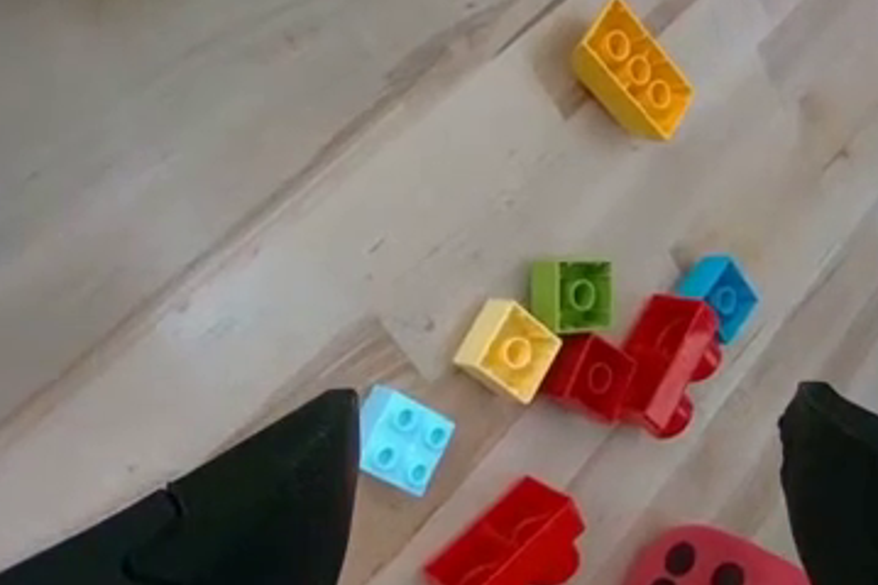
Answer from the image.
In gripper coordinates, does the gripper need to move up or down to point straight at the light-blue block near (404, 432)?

Down

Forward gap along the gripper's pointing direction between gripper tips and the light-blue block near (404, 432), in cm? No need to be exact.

Approx. 17 centimeters

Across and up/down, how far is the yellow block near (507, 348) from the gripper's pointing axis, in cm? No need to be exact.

Left 1 centimeter, down 8 centimeters

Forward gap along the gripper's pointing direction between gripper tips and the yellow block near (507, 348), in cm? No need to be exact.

Approx. 21 centimeters

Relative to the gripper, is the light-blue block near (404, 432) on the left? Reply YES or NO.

YES

